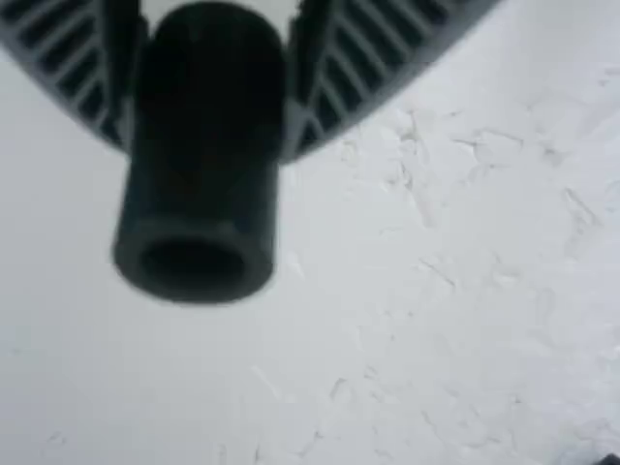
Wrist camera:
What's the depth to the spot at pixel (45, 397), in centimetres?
approximately 24.7 centimeters
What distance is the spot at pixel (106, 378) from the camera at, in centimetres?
approximately 24.7 centimeters
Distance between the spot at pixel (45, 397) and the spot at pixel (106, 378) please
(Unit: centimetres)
approximately 3.7 centimeters
